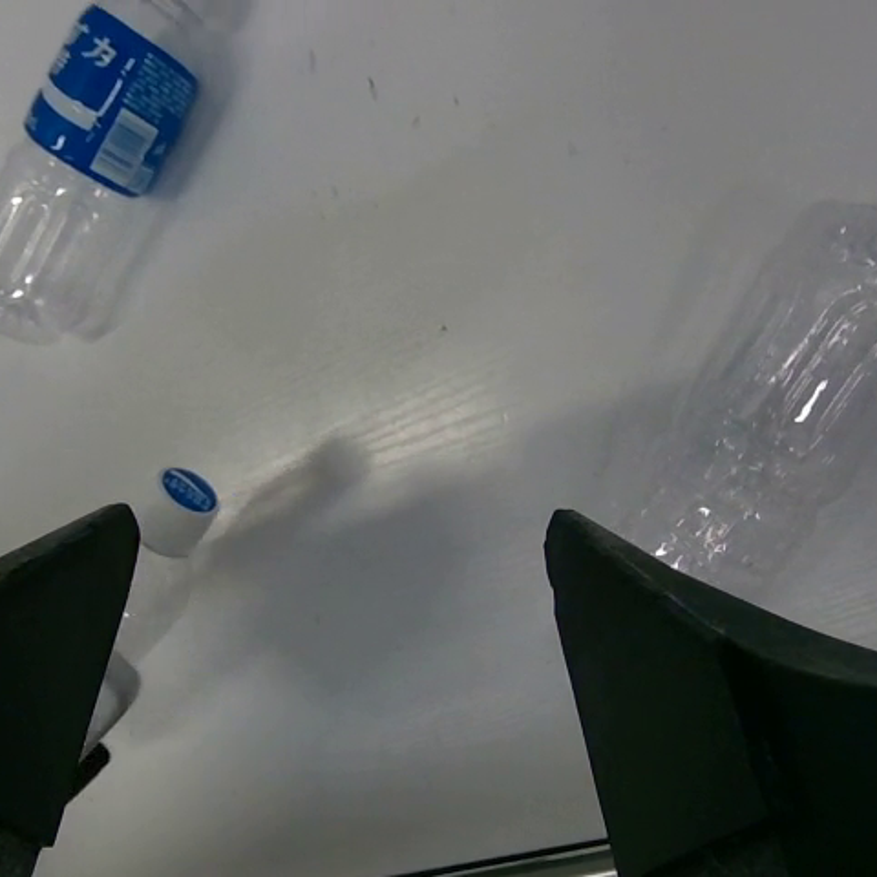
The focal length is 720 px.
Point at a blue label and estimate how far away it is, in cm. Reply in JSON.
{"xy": [116, 101], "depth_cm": 32.5}
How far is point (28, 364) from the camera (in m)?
0.420
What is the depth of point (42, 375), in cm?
41.6
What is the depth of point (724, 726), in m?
0.074
